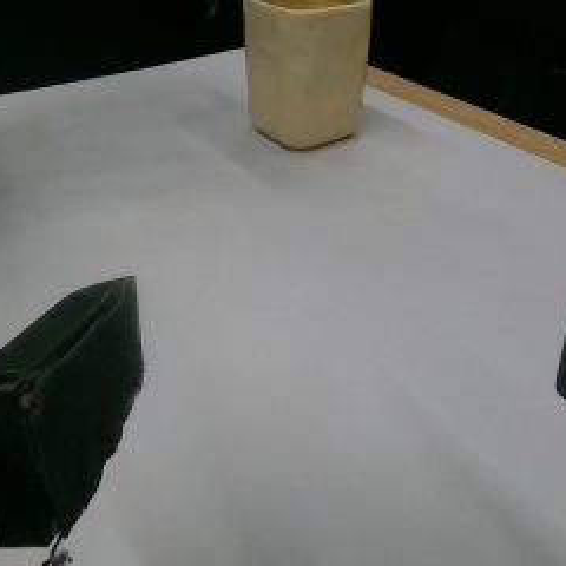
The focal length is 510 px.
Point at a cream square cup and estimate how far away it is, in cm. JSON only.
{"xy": [307, 69], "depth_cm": 38.8}
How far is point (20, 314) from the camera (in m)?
0.283
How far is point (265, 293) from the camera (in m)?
0.298
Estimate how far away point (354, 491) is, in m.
0.207
